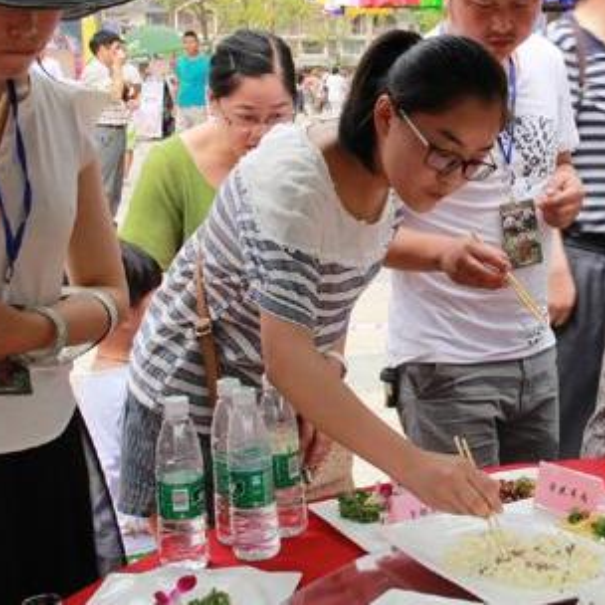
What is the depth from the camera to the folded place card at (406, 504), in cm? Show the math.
Edges: (387, 511), (432, 511)
Actual size across the view ≈ 6.0 cm
Size in pixels = 432 − 387 = 45 px
Focal length ≈ 1160 px
Depth = focal length × actual size ÷ size in pixels = 1160 × 6.0 ÷ 45 = 154.7 cm
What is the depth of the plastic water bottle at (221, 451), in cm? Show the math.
Edges: (228, 377), (218, 541)
Actual size across the view ≈ 21.3 cm
Size in pixels = √((228 − 218)² + (541 − 377)²) = 164 px
Depth = focal length × actual size ÷ size in pixels = 1160 × 21.3 ÷ 164 = 150.7 cm
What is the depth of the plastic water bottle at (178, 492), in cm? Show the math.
Edges: (175, 395), (183, 567)
Actual size across the view ≈ 21.0 cm
Size in pixels = √((183 − 175)² + (567 − 395)²) = 172 px
Depth = focal length × actual size ÷ size in pixels = 1160 × 21.0 ÷ 172 = 141.6 cm
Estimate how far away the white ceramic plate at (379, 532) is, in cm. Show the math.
Edges: (310, 510), (536, 472)
Actual size across the view ≈ 29.8 cm
Size in pixels = √((536 − 310)² + (510 − 472)²) = 229 px
Depth = focal length × actual size ÷ size in pixels = 1160 × 29.8 ÷ 229 = 151.0 cm
